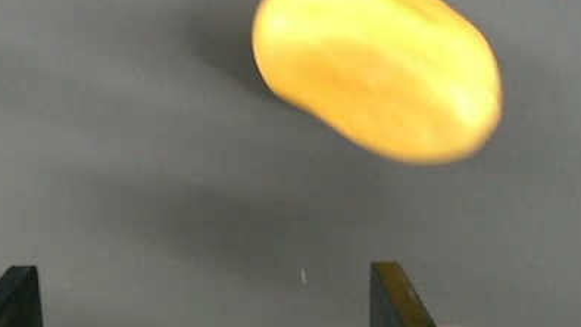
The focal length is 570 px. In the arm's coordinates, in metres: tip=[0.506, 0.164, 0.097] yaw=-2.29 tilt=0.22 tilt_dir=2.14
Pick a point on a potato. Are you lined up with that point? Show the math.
Potato: pixel (378, 62)
Where the gripper would land: (234, 152)
Gap right in the image ≈ 0.055 m
Gap up in the image ≈ 0.056 m
Image right, in the arm's axes = (cos(yaw), sin(yaw)) = (cos(-2.29), sin(-2.29)) = (-0.659, -0.752)
Image up, in the arm's axes = (-sin(yaw), cos(yaw)) = (0.752, -0.659)
Move = gap right * image right + gap up * image up = 0.055 * (-0.659, -0.752) + 0.056 * (0.752, -0.659) = (0.006, -0.078) m
New position = tip + move = (0.506, 0.164) + (0.006, -0.078) = (0.512, 0.086) m
Length of the move = sqrt(0.006^2 + (-0.078)^2) = 0.078 m
Lined up (within 0.02 m)? 0.078 >= 0.02, so no
